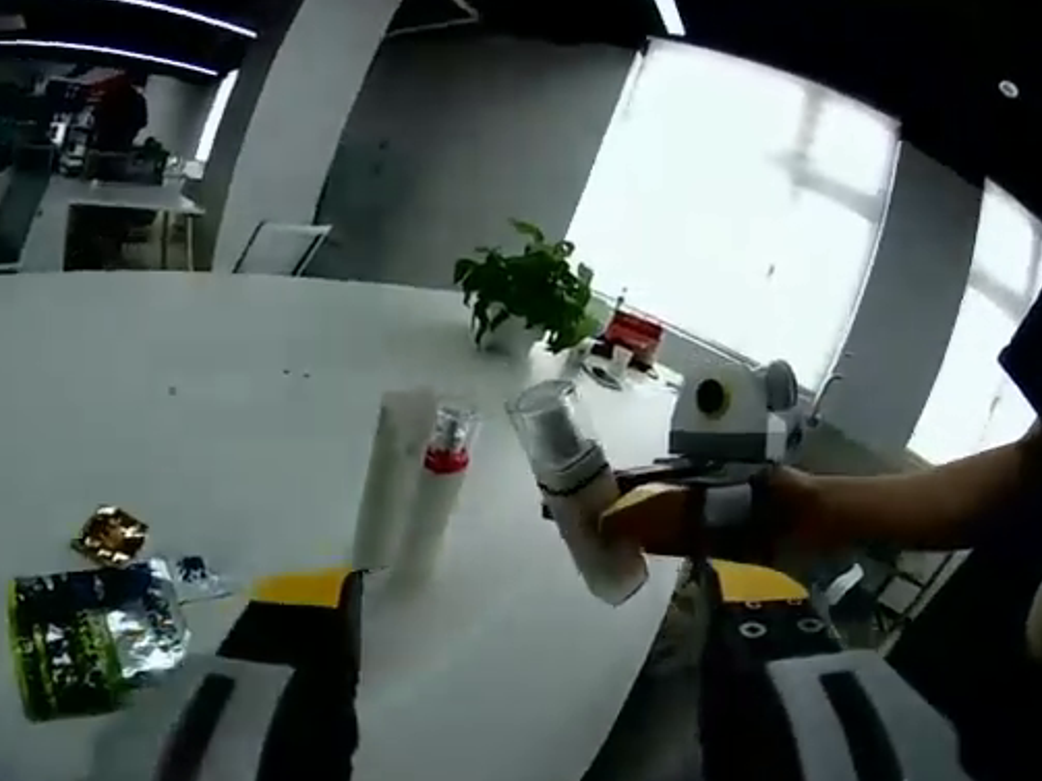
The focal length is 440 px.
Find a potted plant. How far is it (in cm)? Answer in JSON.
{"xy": [529, 295], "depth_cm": 106.7}
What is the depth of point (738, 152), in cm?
214.1
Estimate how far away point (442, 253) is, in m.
3.032
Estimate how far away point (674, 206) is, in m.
2.380
